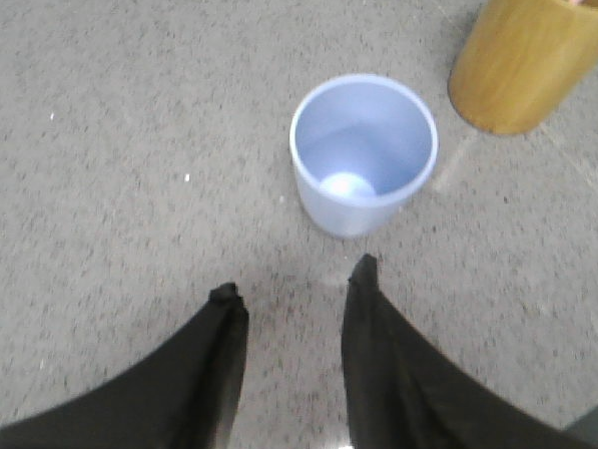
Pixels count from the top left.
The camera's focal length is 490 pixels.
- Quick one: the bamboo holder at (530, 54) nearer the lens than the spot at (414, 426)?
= no
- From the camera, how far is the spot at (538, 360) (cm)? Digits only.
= 32.3
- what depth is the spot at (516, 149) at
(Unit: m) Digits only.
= 0.375
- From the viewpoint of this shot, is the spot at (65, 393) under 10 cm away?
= no
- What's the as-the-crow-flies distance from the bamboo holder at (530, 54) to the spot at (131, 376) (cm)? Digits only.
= 30.3
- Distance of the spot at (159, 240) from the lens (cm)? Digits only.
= 35.1
